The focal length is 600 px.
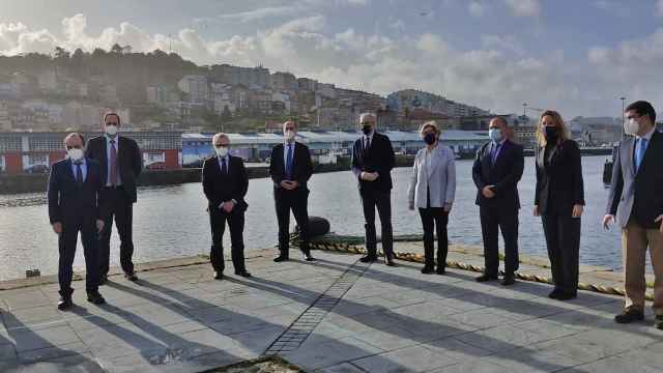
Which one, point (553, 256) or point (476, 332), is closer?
point (476, 332)

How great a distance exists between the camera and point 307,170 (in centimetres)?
834

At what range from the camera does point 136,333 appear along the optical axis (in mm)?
4957

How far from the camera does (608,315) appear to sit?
17.0 feet

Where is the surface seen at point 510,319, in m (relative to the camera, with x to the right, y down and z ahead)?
(1.54, 1.14, 5.12)

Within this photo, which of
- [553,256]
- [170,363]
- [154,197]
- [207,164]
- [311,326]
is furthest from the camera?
[154,197]

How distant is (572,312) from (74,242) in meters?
4.81

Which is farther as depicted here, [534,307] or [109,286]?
[109,286]

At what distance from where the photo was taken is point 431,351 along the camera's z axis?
4305 millimetres

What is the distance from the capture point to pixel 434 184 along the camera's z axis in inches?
283

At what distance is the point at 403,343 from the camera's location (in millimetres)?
4516

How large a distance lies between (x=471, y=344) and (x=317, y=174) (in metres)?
74.8

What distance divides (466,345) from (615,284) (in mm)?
2927

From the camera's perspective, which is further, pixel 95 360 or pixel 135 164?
pixel 135 164

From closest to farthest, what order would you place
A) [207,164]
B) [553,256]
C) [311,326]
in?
1. [311,326]
2. [553,256]
3. [207,164]

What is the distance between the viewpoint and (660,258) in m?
4.96

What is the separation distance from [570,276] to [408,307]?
1657 millimetres

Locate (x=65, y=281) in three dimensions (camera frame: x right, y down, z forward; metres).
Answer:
(-2.61, 0.93, 5.86)

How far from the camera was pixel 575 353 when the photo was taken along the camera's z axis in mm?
4195

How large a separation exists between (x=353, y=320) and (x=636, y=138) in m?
2.88

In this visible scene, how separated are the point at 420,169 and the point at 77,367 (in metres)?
4.54

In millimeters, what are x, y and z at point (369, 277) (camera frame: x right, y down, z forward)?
(448, 1075, 7062)

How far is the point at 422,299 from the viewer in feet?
19.3
